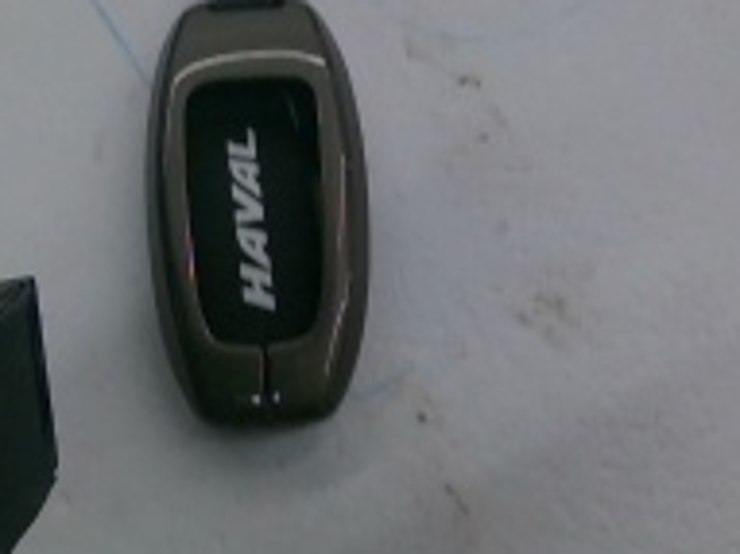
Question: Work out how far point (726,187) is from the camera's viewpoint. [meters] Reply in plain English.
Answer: In this image, the depth of point (726,187) is roughly 0.180 metres.

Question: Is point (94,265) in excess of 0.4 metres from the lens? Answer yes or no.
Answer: No

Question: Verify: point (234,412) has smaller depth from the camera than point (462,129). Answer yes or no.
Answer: Yes

